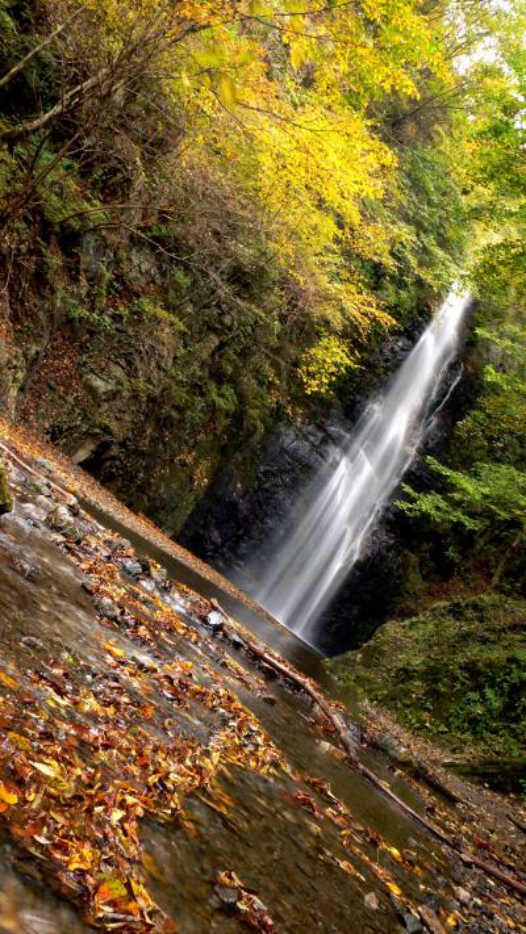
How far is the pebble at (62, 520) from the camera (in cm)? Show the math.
Endpoints: (46, 516), (80, 534)
Real size: about 34.3 cm
Apparent size = sqrt((80 - 46)^2 + (534 - 516)^2) = 38 px
Focal length: about 610 px
Depth = focal length * real size / apparent size = 610 * 34.3 / 38 = 550.6 cm
